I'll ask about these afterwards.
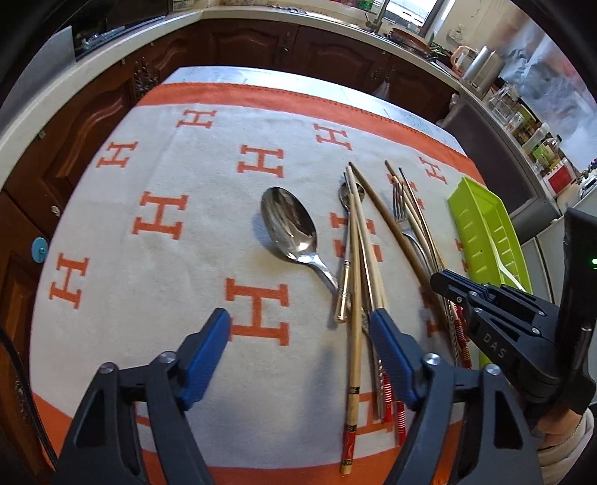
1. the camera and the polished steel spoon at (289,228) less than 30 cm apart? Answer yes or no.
Yes.
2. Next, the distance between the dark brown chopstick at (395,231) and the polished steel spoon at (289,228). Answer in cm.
11.5 cm.
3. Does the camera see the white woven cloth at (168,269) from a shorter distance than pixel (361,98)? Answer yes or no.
Yes.
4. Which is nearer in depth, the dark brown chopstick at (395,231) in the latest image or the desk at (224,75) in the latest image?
The dark brown chopstick.
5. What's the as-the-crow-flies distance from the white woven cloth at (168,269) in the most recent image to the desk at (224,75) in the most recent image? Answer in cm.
36.9 cm.
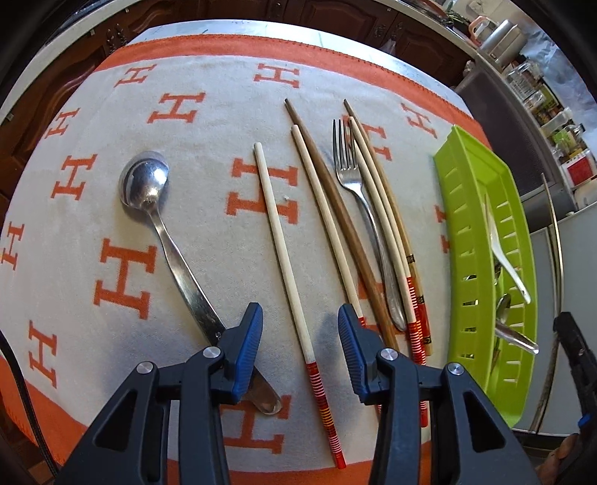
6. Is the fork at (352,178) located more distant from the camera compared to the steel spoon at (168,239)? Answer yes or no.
Yes.
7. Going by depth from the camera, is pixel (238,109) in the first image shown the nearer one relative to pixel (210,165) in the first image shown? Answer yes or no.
No.
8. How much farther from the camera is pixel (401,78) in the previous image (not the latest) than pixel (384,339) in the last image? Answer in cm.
52.6 cm.
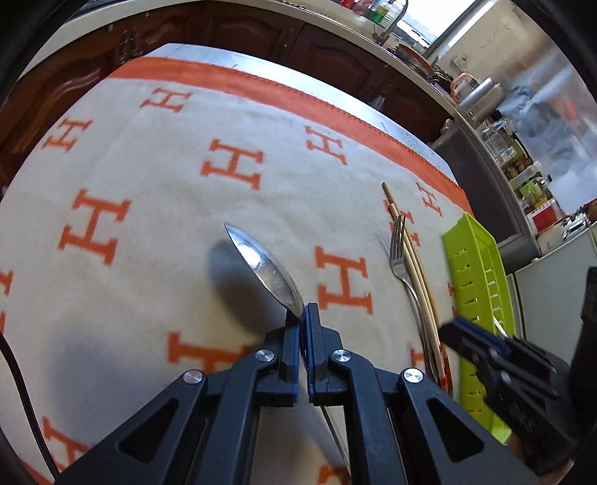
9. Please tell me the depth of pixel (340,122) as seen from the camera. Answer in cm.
26.4 cm.
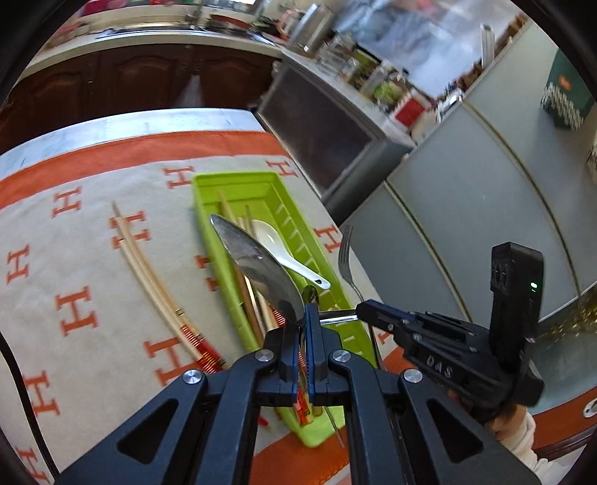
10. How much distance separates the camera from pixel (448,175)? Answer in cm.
45.3 cm.
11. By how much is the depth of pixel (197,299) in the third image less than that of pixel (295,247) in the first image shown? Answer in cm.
5.6 cm.
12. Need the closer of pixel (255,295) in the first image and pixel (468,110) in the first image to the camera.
Pixel (255,295) in the first image.
